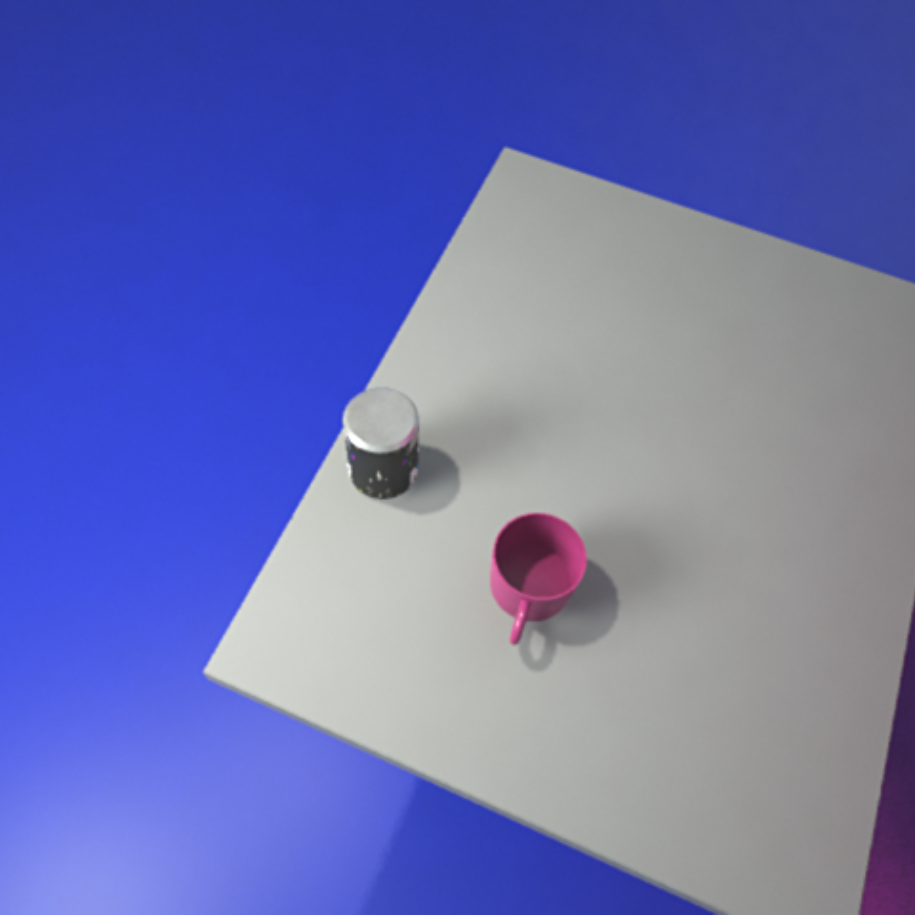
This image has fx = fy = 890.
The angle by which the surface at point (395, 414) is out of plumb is 90 deg.
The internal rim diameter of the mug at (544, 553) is 86 millimetres.
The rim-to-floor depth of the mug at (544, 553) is 67 millimetres.
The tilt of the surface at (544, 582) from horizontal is 0 deg.
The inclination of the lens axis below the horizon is 61 deg.
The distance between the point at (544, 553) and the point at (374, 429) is 220 millimetres.
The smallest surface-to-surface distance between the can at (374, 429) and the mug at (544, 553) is 117 millimetres.
